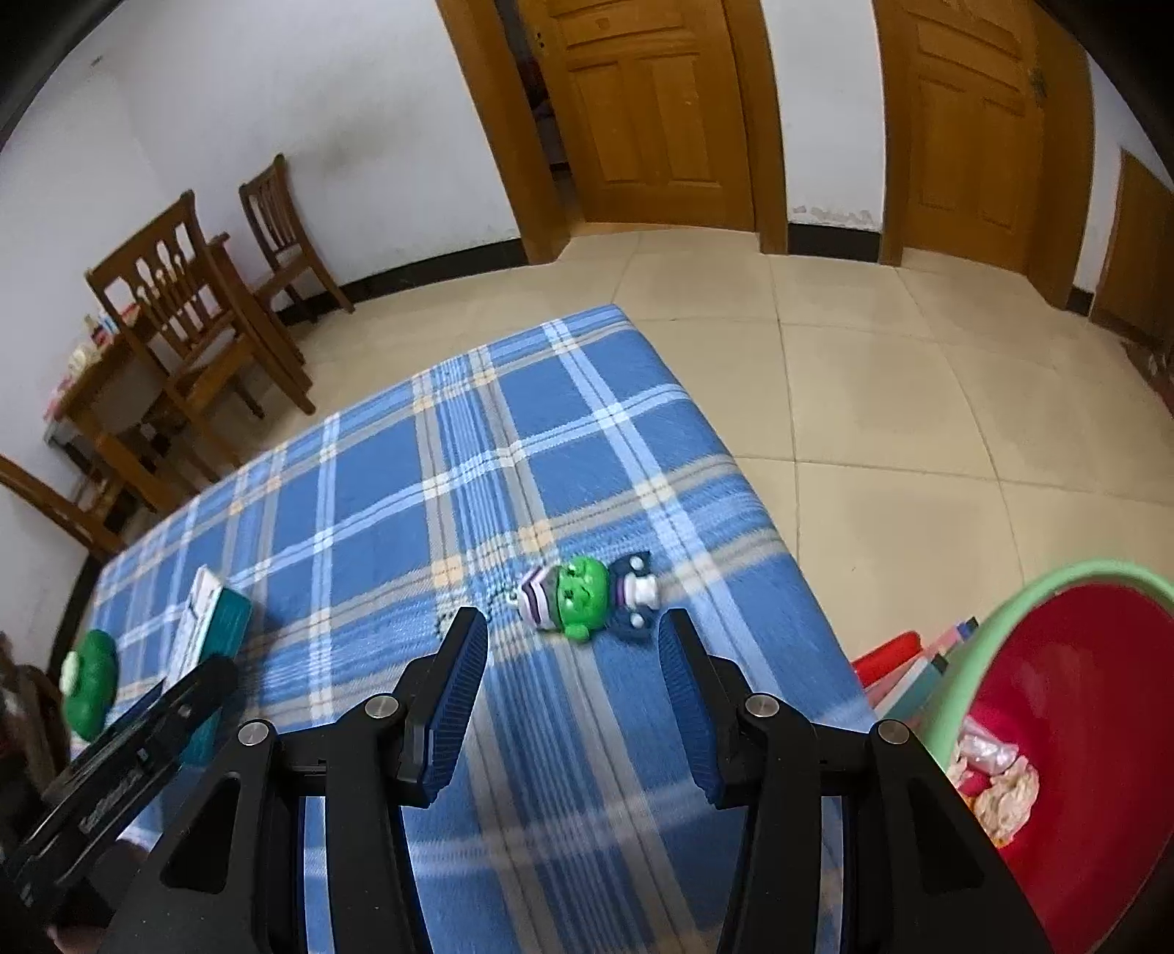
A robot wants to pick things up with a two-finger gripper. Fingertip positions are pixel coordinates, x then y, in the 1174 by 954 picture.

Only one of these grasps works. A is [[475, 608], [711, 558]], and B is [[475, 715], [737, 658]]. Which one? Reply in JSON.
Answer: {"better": "A", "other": "misses"}

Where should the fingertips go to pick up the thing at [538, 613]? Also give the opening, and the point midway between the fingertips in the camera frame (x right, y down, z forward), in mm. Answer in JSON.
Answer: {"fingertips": [[581, 545], [604, 674]], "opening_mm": 47, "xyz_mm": [5, 33, 144]}

